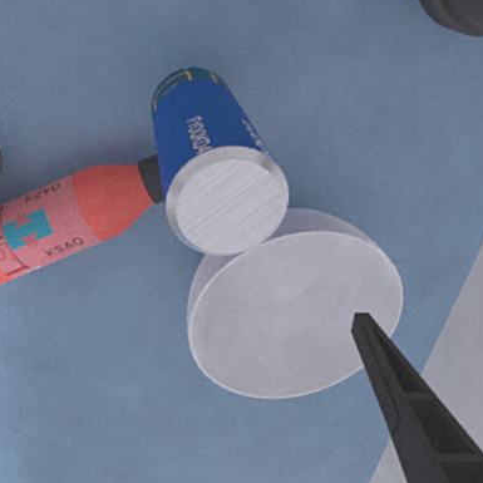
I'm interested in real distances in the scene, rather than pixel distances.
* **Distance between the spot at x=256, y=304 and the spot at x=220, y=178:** 233 millimeters
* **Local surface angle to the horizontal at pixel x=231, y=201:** 0 deg
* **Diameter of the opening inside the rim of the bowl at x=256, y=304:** 143 millimeters
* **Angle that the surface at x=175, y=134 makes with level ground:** 90 deg
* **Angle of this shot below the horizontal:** 54 deg
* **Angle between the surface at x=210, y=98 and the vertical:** 0 deg
